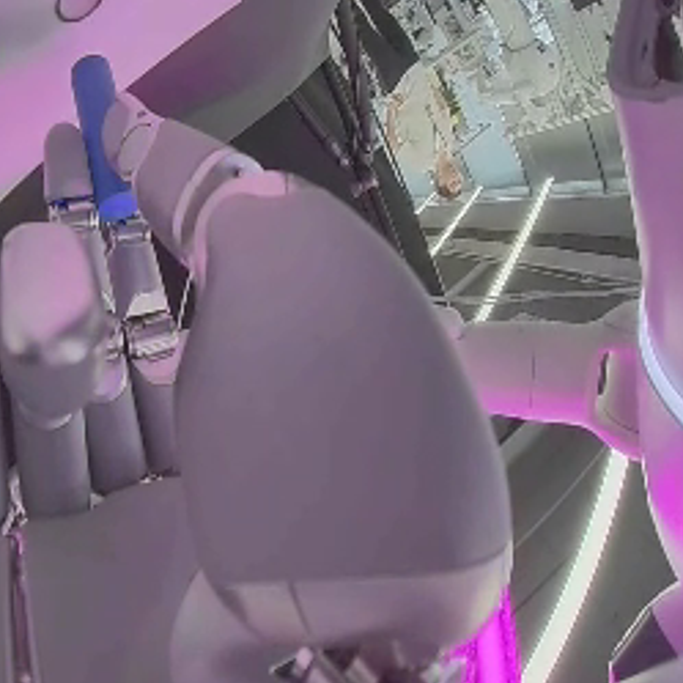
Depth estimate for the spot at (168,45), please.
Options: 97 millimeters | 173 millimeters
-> 173 millimeters
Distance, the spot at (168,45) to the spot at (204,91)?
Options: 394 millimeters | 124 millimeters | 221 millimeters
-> 124 millimeters
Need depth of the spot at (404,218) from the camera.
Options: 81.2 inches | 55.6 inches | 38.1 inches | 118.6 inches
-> 55.6 inches
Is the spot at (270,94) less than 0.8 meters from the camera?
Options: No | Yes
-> Yes
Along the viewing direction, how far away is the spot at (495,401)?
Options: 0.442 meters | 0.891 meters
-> 0.442 meters
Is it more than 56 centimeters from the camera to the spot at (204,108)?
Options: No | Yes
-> No
